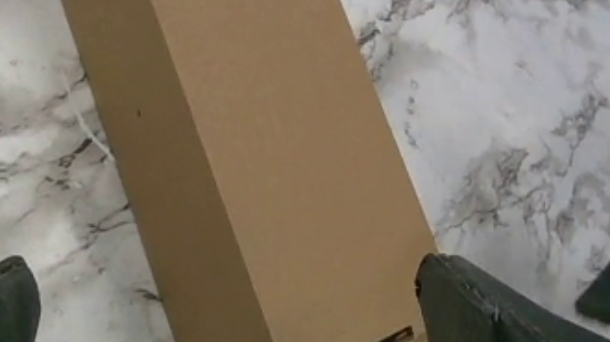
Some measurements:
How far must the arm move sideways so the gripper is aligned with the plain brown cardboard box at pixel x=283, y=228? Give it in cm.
1.4 to the right
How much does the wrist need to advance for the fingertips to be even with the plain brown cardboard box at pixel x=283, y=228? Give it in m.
0.057
